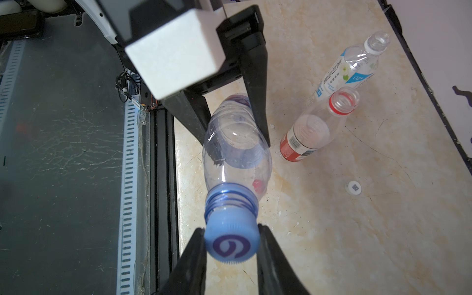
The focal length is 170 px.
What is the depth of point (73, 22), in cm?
55.5
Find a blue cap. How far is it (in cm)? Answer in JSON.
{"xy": [231, 236], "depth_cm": 7.8}
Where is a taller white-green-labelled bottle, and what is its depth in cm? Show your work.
Location: (354, 66)
Opposite edges: (339, 57), (367, 79)
Size in pixels = sqrt((367 - 339)**2 + (79 - 57)**2) = 36 px
Real size ~ 5.9 cm
Distance = focal length * real size / size in pixels = 170 * 5.9 / 36 = 27.9 cm
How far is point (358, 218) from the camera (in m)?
0.370
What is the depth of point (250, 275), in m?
0.343
